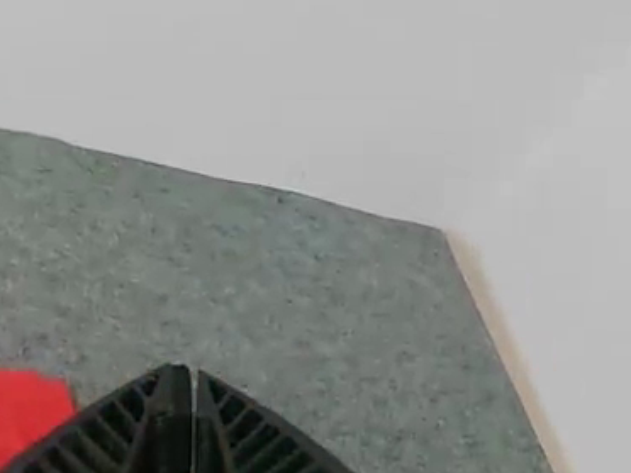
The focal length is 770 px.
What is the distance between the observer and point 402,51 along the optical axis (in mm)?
615

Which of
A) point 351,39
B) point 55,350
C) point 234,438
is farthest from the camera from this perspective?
point 351,39

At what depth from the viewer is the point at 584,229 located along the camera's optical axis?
657mm

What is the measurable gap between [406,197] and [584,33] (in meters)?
0.198

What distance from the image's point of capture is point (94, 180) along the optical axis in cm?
58.5

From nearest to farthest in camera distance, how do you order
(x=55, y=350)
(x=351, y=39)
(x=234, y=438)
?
(x=234, y=438) → (x=55, y=350) → (x=351, y=39)

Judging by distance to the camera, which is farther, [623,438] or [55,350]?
[623,438]

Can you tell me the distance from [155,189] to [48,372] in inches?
8.12

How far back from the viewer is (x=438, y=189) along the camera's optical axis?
731mm

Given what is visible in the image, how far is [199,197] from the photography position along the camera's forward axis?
62.9 cm

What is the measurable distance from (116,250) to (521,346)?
1.182ft

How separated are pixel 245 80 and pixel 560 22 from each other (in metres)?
0.246

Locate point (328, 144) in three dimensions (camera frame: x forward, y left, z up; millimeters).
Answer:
(668, -11, 79)

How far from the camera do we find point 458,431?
0.575m

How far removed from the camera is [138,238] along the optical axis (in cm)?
56.3

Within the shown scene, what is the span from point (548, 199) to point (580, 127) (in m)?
0.064

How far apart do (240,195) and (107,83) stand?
0.477 feet

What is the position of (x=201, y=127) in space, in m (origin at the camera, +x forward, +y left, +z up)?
(0.627, 0.094, 0.089)

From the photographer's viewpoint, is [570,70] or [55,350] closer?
[55,350]

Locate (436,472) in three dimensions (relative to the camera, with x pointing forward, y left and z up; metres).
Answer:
(0.538, -0.082, -0.161)

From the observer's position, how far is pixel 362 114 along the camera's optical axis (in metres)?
0.651

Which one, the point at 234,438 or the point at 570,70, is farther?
the point at 570,70

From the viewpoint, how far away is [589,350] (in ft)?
2.093
